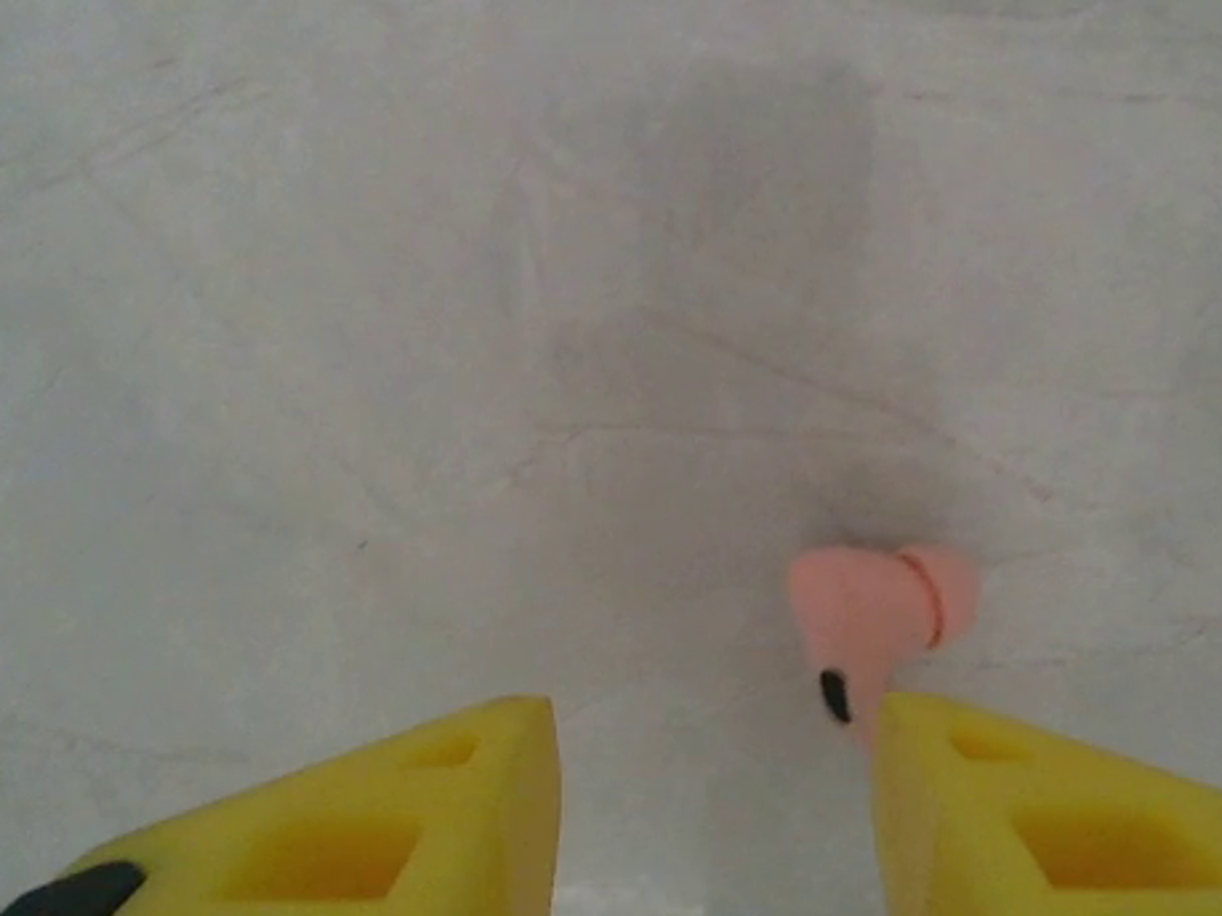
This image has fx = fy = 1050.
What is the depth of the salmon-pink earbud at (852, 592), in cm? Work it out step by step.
Real size ≈ 1.7 cm
Edges: (808, 552), (921, 654)
Apparent size = √((921 - 808)² + (654 - 552)²) = 152 px
Distance = focal length · real size / apparent size = 1050 · 1.7 / 152 = 11.7 cm
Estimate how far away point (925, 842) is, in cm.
7.3
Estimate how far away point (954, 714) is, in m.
0.08
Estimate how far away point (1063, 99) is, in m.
0.12
